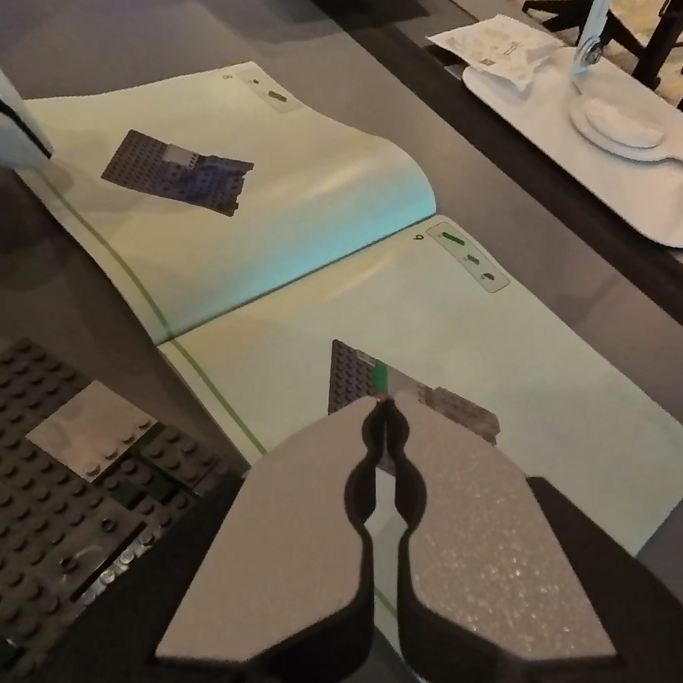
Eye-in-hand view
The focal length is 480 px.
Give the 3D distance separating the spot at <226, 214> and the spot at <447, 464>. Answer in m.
0.195 metres

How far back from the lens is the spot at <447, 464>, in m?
0.095 metres

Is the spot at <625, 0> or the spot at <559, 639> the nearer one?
The spot at <559, 639>

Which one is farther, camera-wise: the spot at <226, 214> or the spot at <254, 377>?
The spot at <226, 214>

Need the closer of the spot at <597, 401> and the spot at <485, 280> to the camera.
The spot at <597, 401>

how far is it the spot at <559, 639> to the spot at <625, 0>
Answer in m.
3.468 metres

